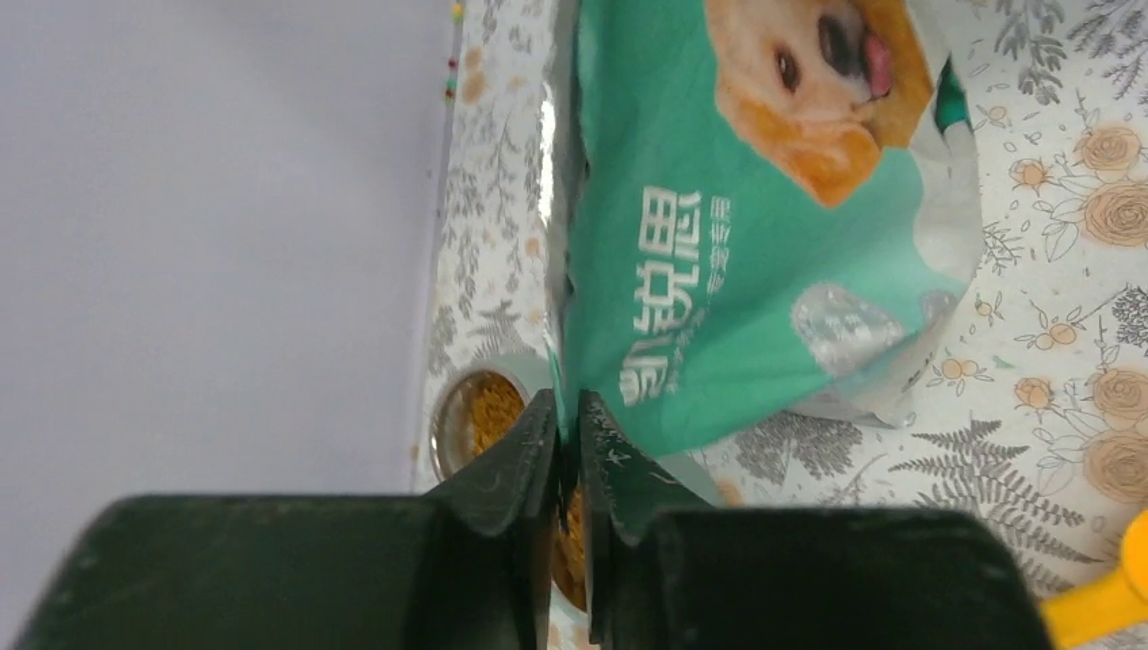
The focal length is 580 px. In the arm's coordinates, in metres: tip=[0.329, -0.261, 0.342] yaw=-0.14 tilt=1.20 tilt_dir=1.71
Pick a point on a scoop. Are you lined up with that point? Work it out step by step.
Scoop: at (1102, 608)
Spot straight below the gripper: (845, 445)
Error right in the picture ≈ 0.092 m
Error up in the picture ≈ -0.023 m
Picture right, in the arm's axes = (cos(yaw), sin(yaw)) = (cos(-0.14), sin(-0.14)) = (0.990, -0.140)
Picture up, in the arm's axes = (-sin(yaw), cos(yaw)) = (0.140, 0.990)
Move = error right × picture right + error up × picture up = 0.092 × (0.990, -0.140) + (-0.023) × (0.140, 0.990) = (0.088, -0.036) m
Target = tip + move = (0.329, -0.261) + (0.088, -0.036) = (0.417, -0.297) m
Length of the move = √(0.088² + (-0.036)²) = 0.095 m
Lined up (within 0.02 m)? 0.095 ≥ 0.02, so no
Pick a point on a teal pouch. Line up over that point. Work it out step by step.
Teal pouch: at (775, 233)
Spot straight below the gripper: (845, 445)
Error right in the picture ≈ 0.041 m (measured parallel to the ground, though from here the point appears left of the landing spot)
Error up in the picture ≈ 0.055 m
Picture right, in the arm's axes = (cos(yaw), sin(yaw)) = (cos(-0.14), sin(-0.14)) = (0.990, -0.140)
Picture up, in the arm's axes = (-sin(yaw), cos(yaw)) = (0.140, 0.990)
Move = error right × picture right + error up × picture up = 0.041 × (0.990, -0.140) + 0.055 × (0.140, 0.990) = (0.048, 0.049) m
Target = tip + move = (0.329, -0.261) + (0.048, 0.049) = (0.377, -0.212) m
Length of the move = √(0.048² + 0.049²) = 0.069 m
Lined up already (within 0.02 m)? 0.069 ≥ 0.02, so no
